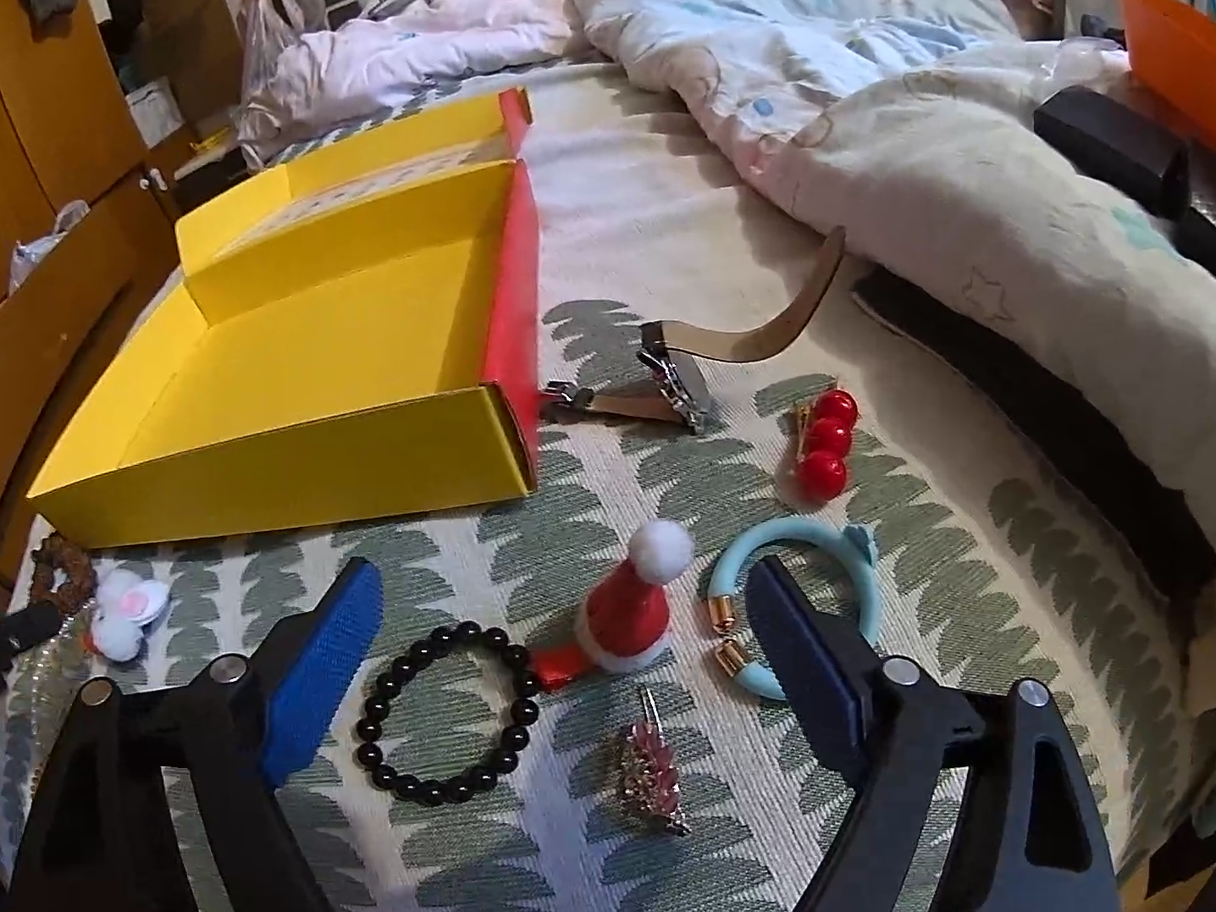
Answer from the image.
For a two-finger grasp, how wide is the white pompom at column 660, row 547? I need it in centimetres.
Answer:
1.4 cm
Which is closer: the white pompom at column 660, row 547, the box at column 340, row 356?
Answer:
the white pompom
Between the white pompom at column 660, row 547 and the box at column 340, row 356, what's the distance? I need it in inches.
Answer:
9.7 in
